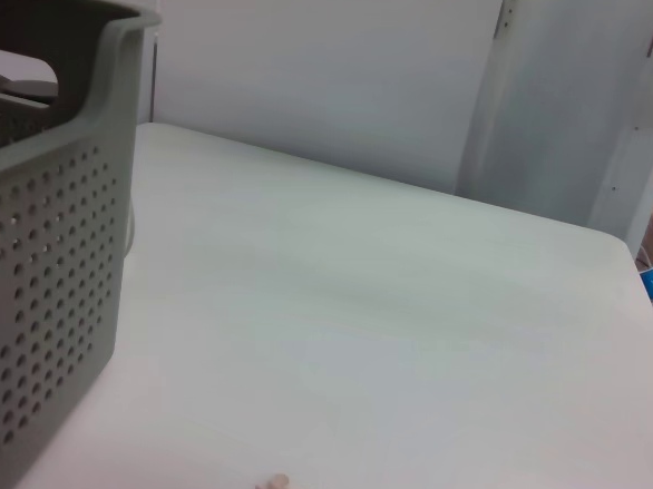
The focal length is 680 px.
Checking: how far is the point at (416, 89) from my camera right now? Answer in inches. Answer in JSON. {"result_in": 32.5}
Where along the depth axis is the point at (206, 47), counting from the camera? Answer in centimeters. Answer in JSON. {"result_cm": 85.7}
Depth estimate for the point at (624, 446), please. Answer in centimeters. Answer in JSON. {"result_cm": 40.9}
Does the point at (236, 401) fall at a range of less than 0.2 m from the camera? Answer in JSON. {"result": false}
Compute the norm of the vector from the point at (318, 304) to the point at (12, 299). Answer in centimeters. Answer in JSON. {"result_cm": 27.3}
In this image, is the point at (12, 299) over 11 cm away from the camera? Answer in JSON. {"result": true}
